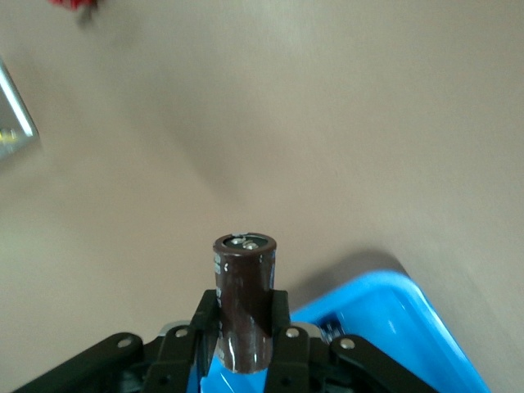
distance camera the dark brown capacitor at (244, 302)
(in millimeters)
It's 146 millimeters away.

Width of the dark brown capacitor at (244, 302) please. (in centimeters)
I'd put it at 3 centimeters.

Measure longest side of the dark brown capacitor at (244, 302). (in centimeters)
7 centimeters, roughly.

